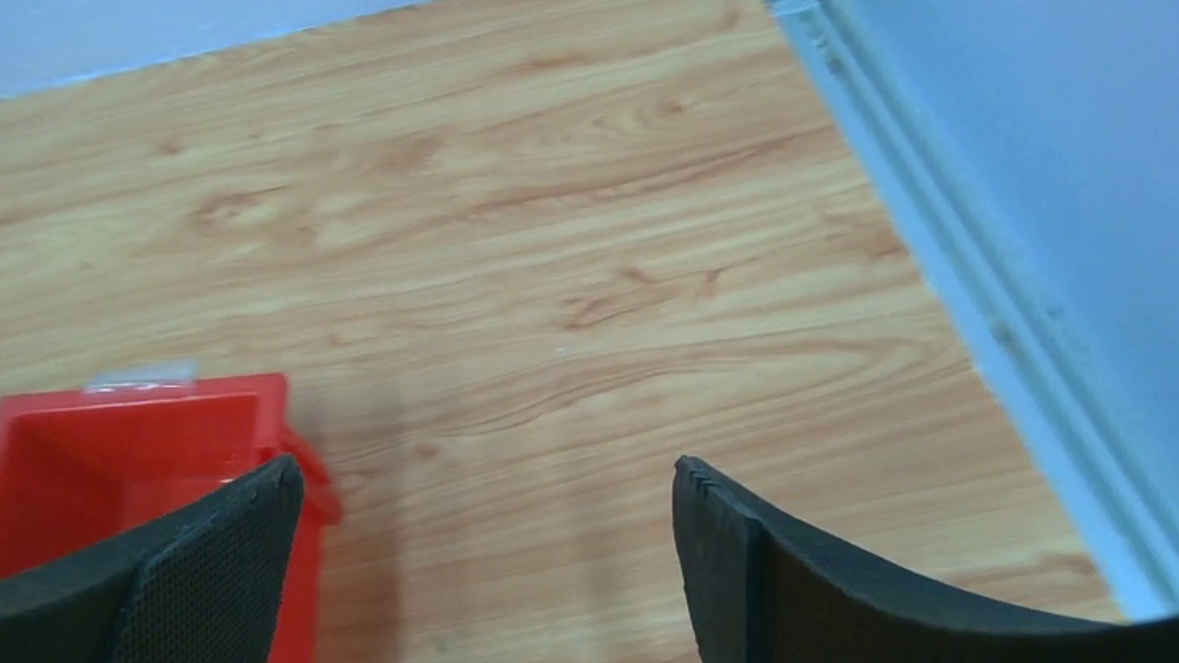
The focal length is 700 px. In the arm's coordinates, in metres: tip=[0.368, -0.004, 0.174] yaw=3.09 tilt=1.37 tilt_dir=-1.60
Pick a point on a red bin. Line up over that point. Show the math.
Red bin: pixel (97, 460)
Spot straight below the gripper: (544, 614)
Error right in the image ≈ -0.192 m
Error up in the image ≈ 0.061 m
Image right, in the arm's axes = (cos(yaw), sin(yaw)) = (cos(3.09), sin(3.09)) = (-0.999, 0.052)
Image up, in the arm's axes = (-sin(yaw), cos(yaw)) = (-0.052, -0.999)
Move = error right × image right + error up × image up = -0.192 × (-0.999, 0.052) + 0.061 × (-0.052, -0.999) = (0.189, -0.071) m
Target = tip + move = (0.368, -0.004) + (0.189, -0.071) = (0.557, -0.075) m
Length of the move = √(0.189² + (-0.071)²) = 0.202 m
Lined up to begin with (within 0.02 m)? 0.202 ≥ 0.02, so no
